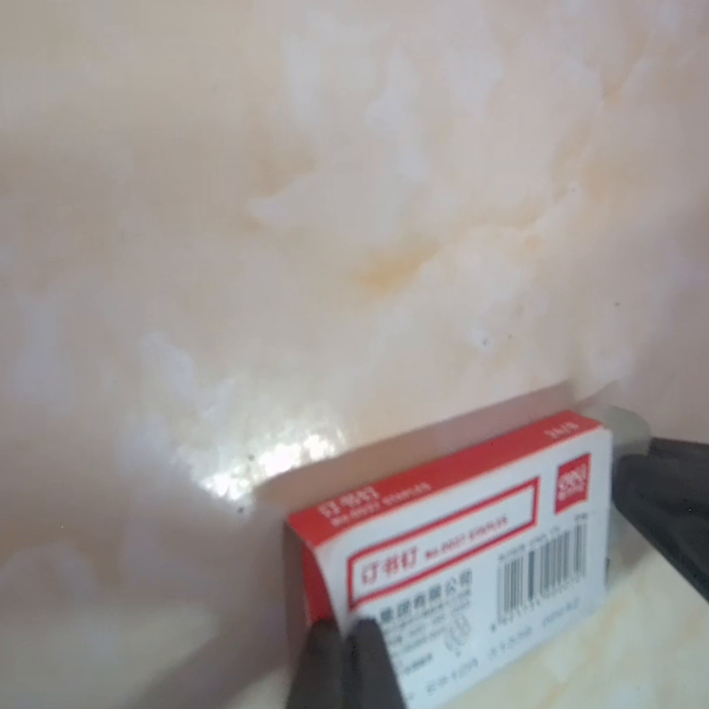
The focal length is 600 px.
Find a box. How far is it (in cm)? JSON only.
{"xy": [456, 552], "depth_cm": 10.4}
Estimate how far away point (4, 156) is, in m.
0.071
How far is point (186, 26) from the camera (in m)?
0.080
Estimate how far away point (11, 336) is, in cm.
7.4
